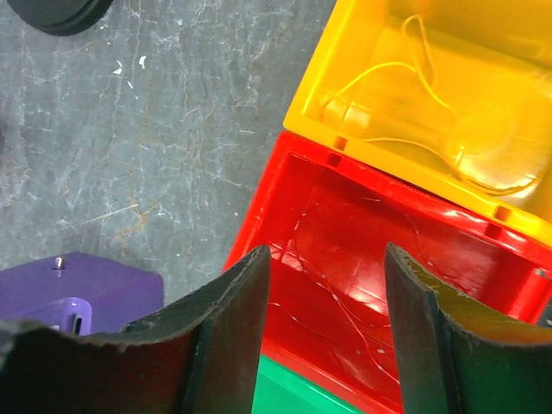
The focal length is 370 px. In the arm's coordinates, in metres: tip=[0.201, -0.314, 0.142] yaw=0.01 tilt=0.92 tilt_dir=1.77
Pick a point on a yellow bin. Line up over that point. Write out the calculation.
Yellow bin: pixel (485, 95)
Spot straight below the gripper: (370, 238)
Offset right in the image ≈ 0.080 m
Offset up in the image ≈ 0.098 m
Image right, in the arm's axes = (cos(yaw), sin(yaw)) = (cos(0.01), sin(0.01)) = (1.000, 0.010)
Image up, in the arm's axes = (-sin(yaw), cos(yaw)) = (-0.010, 1.000)
Move = offset right × image right + offset up × image up = 0.080 × (1.000, 0.010) + 0.098 × (-0.010, 1.000) = (0.079, 0.099) m
Target = tip + move = (0.201, -0.314) + (0.079, 0.099) = (0.280, -0.215) m
Distance to move = √(0.079² + 0.099²) = 0.127 m
Lined up already (within 0.02 m)? 0.127 ≥ 0.02, so no
